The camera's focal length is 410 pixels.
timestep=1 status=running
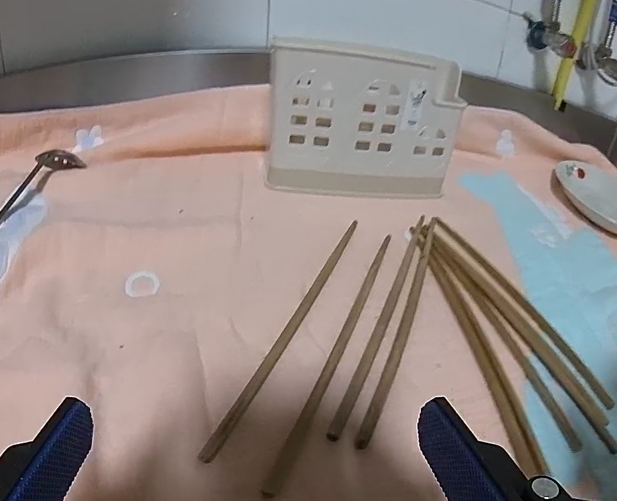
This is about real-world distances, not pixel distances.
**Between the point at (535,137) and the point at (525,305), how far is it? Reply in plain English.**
The point at (535,137) lies at a distance from the point at (525,305) of about 36.0 cm.

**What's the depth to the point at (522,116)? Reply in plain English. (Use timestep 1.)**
Along the camera's viewing axis, the point at (522,116) is 52.6 cm out.

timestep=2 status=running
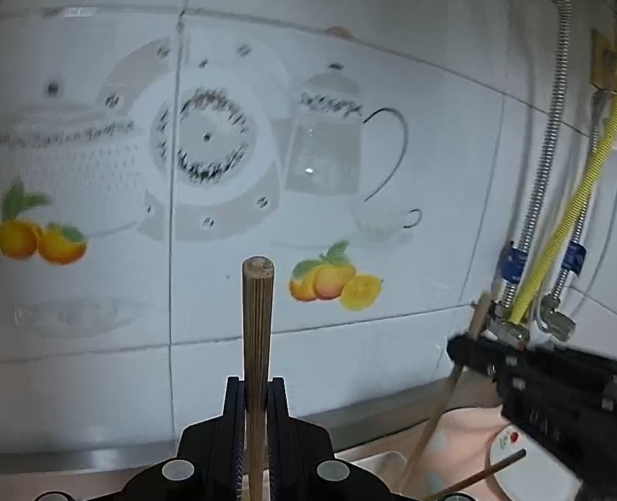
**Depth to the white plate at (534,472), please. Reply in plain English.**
In camera coordinates, the white plate at (534,472) has a depth of 47.6 cm.

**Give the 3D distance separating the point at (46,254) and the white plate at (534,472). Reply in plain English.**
The vector from the point at (46,254) to the white plate at (534,472) has a length of 66.2 cm.

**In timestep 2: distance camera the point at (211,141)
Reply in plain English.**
The point at (211,141) is at a depth of 27.0 cm.

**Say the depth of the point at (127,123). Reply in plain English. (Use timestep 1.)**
By my estimate, the point at (127,123) is 42.5 cm from the camera.

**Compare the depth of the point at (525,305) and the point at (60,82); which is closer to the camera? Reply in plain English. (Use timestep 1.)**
Of the two, the point at (525,305) and the point at (60,82), the one nearest the camera is the point at (525,305).

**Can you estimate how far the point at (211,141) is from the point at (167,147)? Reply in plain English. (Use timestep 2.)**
Measured in 3D, the distance from the point at (167,147) to the point at (211,141) is 3.1 cm.

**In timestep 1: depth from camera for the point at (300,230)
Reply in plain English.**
The point at (300,230) appears at a camera distance of 34.6 cm.

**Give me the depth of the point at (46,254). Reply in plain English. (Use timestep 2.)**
From where the picture was taken, the point at (46,254) is about 23.9 cm away.

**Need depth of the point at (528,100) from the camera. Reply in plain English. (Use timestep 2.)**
The camera is separated from the point at (528,100) by 40.7 cm.

